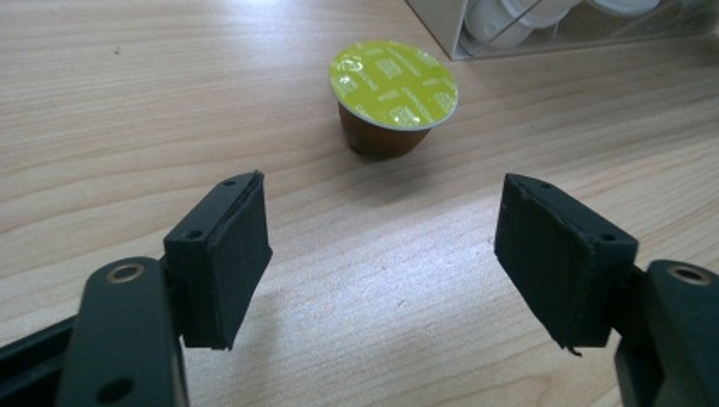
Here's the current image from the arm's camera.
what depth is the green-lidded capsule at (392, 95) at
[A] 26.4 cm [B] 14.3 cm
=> [B]
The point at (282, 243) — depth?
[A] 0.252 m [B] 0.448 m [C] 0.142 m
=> [C]
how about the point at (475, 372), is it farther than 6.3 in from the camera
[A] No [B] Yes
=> [A]
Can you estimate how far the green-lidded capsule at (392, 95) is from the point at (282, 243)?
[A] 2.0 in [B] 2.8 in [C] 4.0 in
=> [B]
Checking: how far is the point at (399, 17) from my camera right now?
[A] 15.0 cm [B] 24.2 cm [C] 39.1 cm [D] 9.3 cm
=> [B]
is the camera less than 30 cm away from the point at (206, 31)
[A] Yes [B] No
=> [A]
